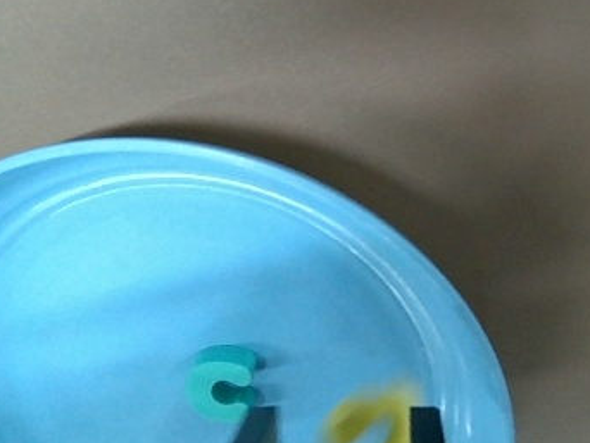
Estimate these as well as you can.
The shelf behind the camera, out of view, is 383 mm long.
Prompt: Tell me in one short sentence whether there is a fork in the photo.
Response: No, there is no fork in the photo.

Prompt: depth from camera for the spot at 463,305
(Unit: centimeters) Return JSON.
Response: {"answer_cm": 17.4}

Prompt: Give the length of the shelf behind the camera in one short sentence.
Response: The shelf behind the camera is 383 mm long.

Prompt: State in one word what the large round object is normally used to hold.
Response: Food

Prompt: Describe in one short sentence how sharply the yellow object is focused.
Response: The yellow object is blurry and out of focus.

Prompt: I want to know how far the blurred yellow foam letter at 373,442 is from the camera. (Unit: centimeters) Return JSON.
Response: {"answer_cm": 22.1}

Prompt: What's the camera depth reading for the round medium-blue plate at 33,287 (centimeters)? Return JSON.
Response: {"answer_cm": 21.4}

